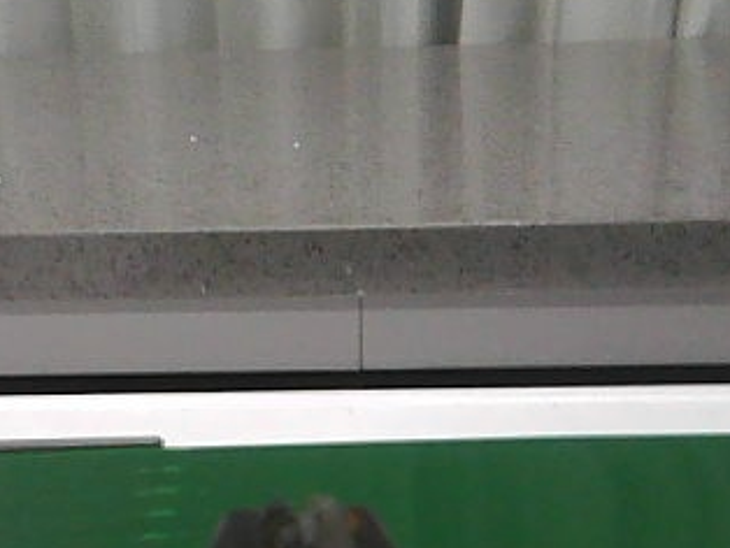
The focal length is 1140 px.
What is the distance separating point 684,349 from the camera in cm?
62.8

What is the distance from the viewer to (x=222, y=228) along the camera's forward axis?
0.59 meters

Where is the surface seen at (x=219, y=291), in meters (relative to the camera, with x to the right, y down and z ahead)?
(-0.077, 0.009, 0.600)

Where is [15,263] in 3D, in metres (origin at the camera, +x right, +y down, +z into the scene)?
(-0.184, -0.006, 0.591)

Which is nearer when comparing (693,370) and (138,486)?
(138,486)

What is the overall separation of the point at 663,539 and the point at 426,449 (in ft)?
0.31

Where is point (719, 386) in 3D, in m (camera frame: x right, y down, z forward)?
(0.189, 0.061, 0.622)

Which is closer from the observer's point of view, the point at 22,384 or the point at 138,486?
the point at 138,486

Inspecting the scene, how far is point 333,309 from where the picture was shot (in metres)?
0.61

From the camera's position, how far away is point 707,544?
0.36 meters

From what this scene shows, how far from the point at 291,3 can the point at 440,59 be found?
6.87 inches

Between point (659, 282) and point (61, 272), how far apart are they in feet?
1.02

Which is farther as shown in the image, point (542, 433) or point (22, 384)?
point (22, 384)

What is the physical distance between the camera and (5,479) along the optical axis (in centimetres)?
40.0

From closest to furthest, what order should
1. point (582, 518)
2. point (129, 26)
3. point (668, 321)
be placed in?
point (582, 518) → point (668, 321) → point (129, 26)

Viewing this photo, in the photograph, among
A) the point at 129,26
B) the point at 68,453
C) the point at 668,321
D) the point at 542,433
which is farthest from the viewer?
the point at 129,26

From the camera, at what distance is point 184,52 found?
1139 mm

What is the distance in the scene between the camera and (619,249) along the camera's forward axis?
59.5 cm

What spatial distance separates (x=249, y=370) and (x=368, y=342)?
2.68 inches

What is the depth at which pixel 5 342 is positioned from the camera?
61.5 centimetres

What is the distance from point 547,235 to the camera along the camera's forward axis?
1.940 ft

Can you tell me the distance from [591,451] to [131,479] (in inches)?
6.58

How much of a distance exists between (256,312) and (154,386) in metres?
0.07
